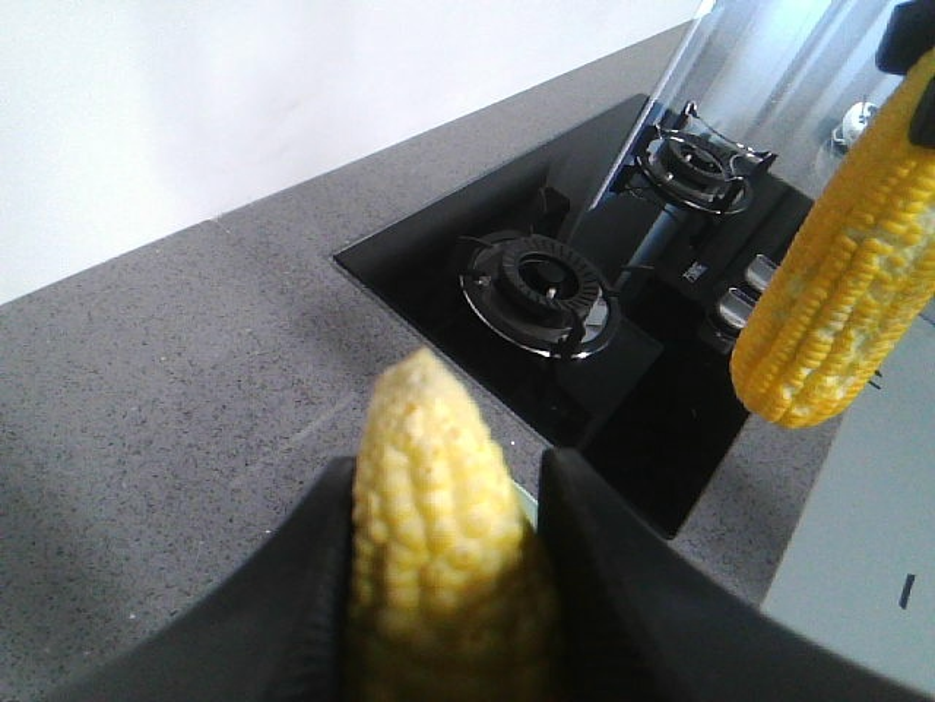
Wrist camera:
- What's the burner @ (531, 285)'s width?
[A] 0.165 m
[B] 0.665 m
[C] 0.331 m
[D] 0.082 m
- [A]
